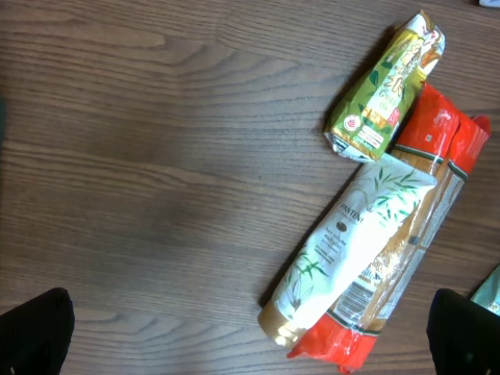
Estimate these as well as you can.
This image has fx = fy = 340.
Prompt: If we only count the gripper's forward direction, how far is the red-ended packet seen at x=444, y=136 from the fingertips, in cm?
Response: 22.6 centimetres

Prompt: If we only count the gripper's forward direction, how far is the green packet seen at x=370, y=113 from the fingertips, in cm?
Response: 23.0 centimetres

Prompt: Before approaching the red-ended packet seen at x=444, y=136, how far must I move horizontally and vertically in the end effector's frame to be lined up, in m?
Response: 0.182 metres to the right, 0.021 metres down

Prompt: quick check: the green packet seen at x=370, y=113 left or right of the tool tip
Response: Right

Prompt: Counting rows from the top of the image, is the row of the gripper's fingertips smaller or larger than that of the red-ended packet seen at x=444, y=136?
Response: Larger

